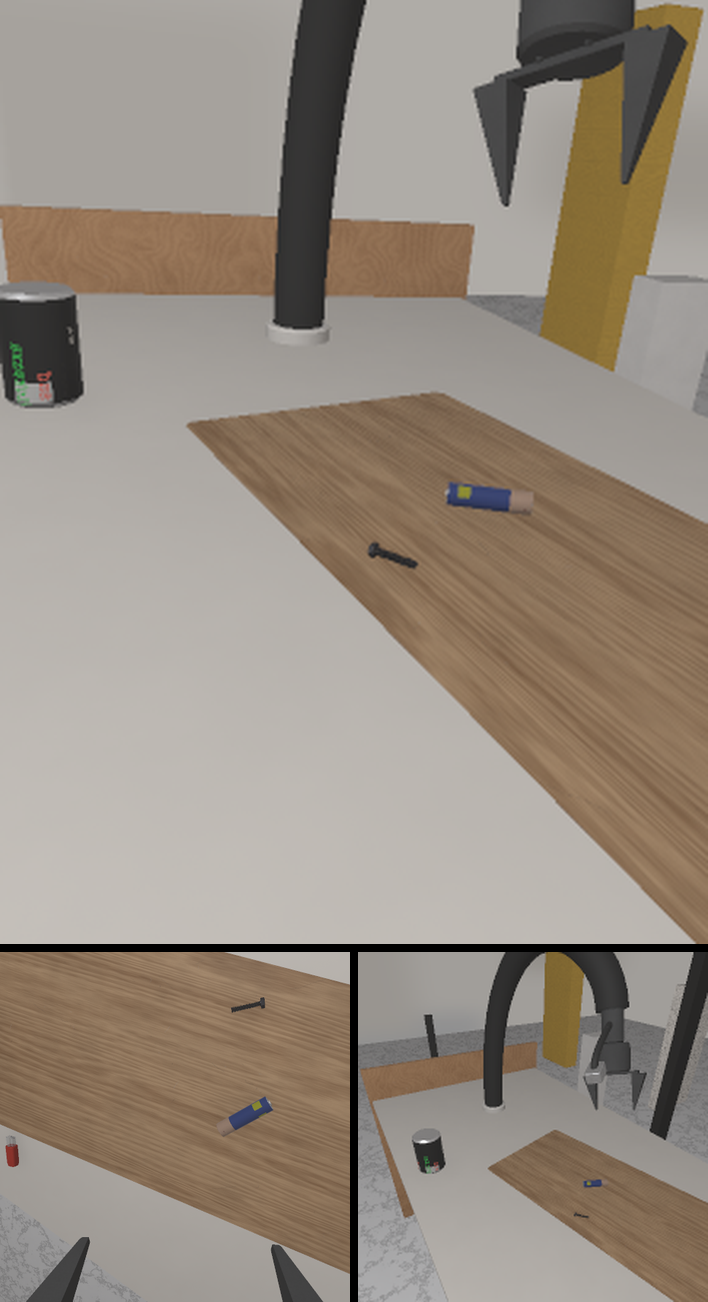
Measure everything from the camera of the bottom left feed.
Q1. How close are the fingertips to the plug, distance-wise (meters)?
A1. 0.405 m.

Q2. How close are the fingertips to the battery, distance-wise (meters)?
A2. 0.215 m.

